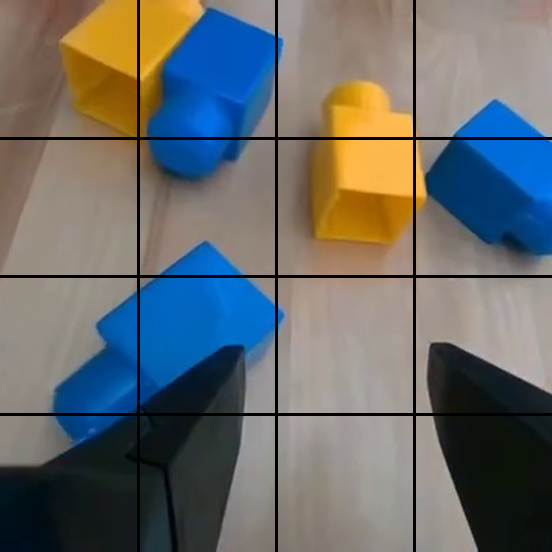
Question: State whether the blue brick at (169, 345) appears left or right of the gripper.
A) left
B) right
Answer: A

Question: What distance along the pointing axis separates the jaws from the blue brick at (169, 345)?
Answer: 0.6 in.

